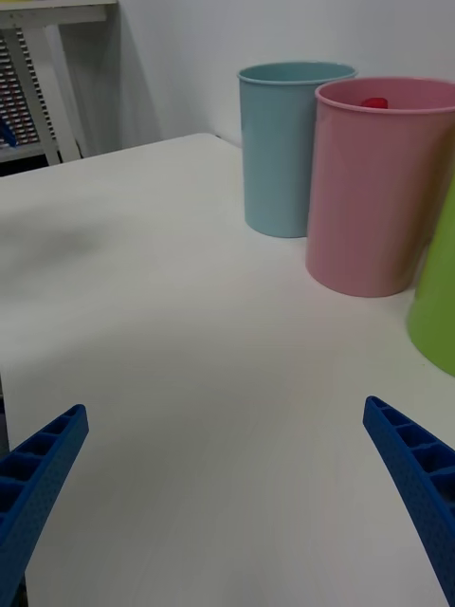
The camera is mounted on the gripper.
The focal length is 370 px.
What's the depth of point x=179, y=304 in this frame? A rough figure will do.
Around 48 centimeters
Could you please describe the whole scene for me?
Three plastic bins stand in a row on a white surface beside a pale wall, with something red visible inside one of them. Two blue ribbed gripper fingers reach in from the lower left and right edges. Part of a light-coloured frame can be seen in the upper left background.
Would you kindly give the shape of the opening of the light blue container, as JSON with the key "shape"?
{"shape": "round"}
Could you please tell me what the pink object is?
It is a pink plastic bin with an open top.
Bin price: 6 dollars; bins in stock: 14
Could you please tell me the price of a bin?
6 dollars
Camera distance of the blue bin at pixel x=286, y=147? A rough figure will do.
Around 50 centimeters
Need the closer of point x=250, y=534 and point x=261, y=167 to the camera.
Point x=250, y=534
